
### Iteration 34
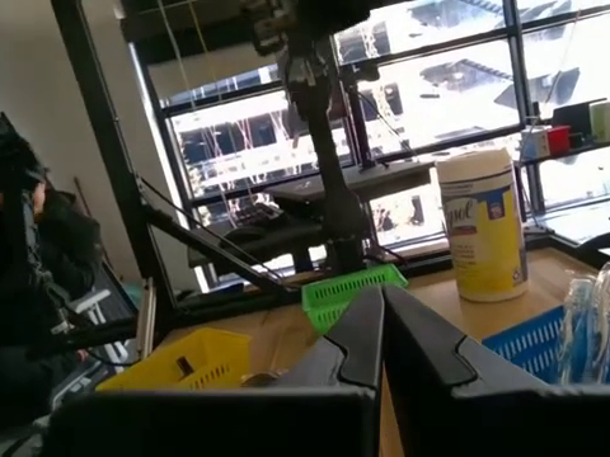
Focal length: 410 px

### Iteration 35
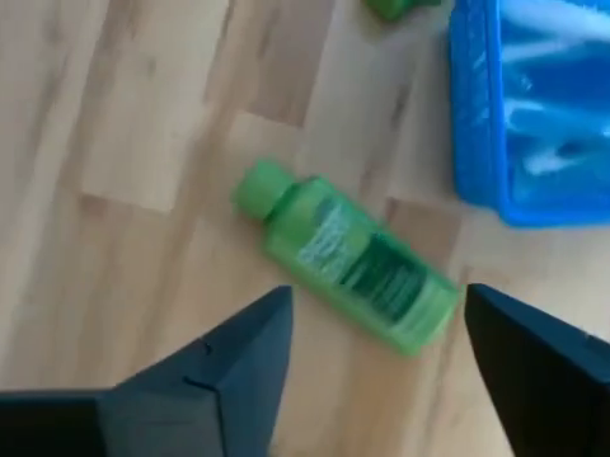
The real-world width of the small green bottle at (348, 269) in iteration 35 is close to 3.8 cm.
